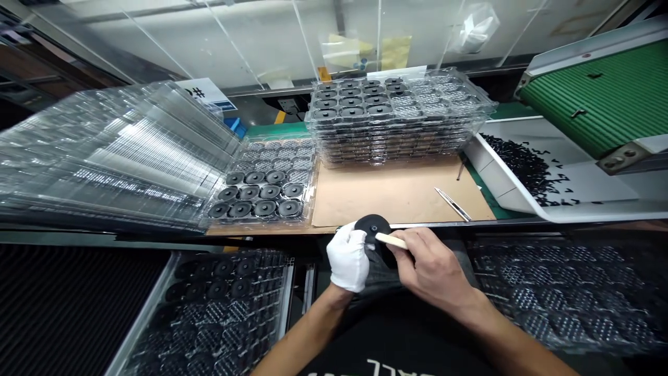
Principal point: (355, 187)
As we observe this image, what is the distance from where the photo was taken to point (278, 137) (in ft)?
2.24

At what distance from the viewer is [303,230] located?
49.7cm

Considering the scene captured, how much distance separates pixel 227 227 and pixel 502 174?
0.80m

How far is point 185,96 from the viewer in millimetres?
483

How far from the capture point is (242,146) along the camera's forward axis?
0.67m

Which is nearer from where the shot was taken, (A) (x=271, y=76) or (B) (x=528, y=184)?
(B) (x=528, y=184)

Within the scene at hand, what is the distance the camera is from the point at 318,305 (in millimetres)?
249

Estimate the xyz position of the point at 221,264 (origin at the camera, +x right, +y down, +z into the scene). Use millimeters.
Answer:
(-449, 343, 562)

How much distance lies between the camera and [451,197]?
1.661 ft

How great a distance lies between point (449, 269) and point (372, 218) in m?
0.14

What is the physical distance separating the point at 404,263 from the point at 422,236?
57 millimetres

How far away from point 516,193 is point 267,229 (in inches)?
26.74

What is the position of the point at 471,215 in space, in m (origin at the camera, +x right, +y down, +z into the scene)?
(0.324, 0.105, 0.467)

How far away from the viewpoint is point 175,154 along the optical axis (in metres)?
0.46

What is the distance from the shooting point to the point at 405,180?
1.835ft

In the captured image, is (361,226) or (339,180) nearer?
(361,226)

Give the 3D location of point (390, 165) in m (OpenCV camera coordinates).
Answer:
(0.128, -0.104, 0.607)

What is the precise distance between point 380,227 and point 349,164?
0.39m

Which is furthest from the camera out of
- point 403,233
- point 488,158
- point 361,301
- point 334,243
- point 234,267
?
point 234,267

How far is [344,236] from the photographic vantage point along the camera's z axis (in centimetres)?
28.0

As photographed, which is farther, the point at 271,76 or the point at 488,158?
the point at 271,76

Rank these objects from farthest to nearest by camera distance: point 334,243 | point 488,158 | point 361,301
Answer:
1. point 488,158
2. point 361,301
3. point 334,243

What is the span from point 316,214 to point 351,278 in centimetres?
30.3
